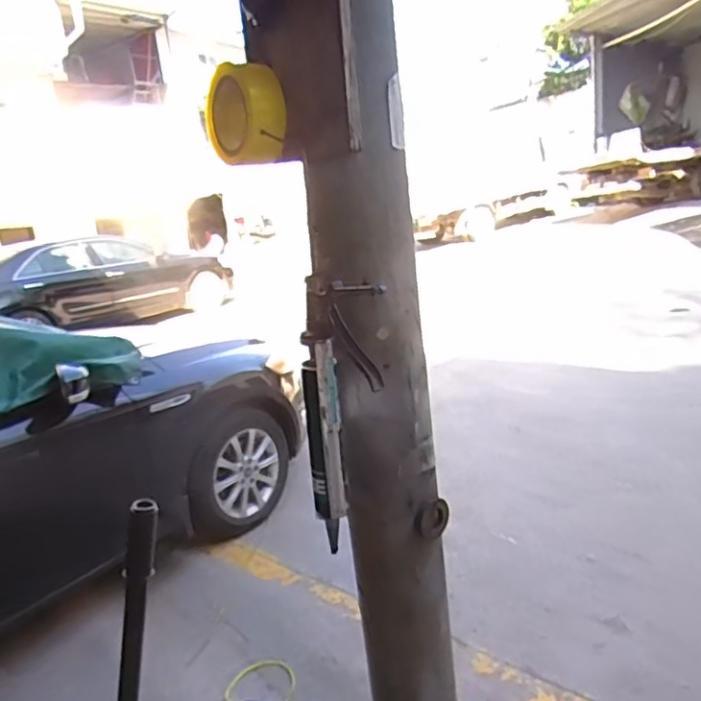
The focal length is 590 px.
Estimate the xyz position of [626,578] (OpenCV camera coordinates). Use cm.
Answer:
(103.0, 85.1, 220.4)

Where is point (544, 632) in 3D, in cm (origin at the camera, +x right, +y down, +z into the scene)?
(66.9, 97.0, 203.3)

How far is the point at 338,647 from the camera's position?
6.703ft

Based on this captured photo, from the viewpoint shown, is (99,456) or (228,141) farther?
(99,456)

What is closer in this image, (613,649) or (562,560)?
(613,649)

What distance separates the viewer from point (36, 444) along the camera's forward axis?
7.102ft

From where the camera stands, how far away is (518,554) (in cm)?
242.3

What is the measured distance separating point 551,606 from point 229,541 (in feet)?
4.802

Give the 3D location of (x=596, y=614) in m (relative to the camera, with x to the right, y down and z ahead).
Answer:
(0.861, 0.922, 2.066)

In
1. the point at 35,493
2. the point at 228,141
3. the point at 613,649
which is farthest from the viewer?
the point at 35,493

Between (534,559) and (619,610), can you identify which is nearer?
(619,610)

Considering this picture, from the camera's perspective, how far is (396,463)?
79.7 centimetres

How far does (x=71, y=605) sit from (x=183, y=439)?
0.754 metres

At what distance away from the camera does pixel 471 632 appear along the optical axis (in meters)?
2.054

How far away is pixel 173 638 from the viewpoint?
85.97 inches

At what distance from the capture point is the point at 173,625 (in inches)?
88.37

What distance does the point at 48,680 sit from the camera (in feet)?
6.341

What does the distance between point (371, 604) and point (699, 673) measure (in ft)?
4.896

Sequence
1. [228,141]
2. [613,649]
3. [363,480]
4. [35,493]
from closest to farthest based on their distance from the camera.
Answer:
1. [228,141]
2. [363,480]
3. [613,649]
4. [35,493]

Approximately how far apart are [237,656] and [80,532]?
79.0 centimetres

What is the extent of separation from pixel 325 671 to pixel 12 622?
3.578 ft

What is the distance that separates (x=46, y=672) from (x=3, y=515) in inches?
21.87

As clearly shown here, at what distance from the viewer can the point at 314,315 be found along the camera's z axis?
29.24 inches
